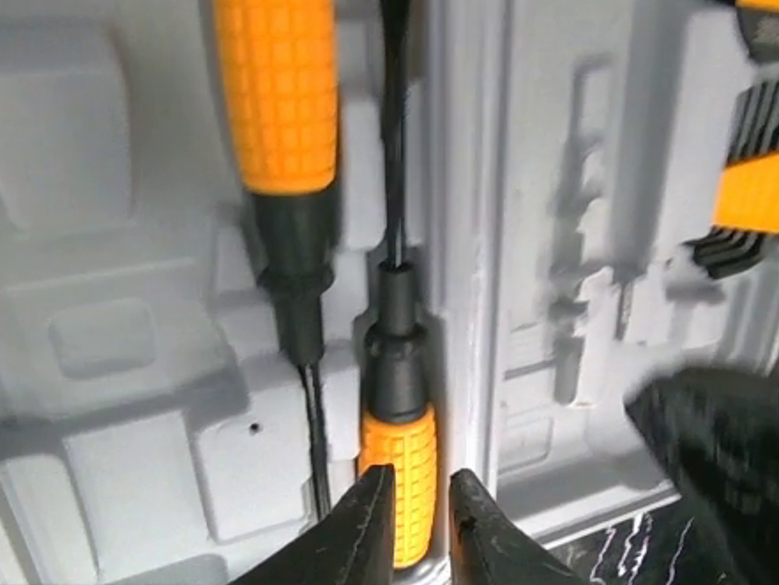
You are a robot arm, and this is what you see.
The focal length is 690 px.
tool tip to the screwdriver near (274, 11) along axis (inches): 1.8
sideways alignment to the screwdriver near (274, 11) (inches; count right as positive): -1.0
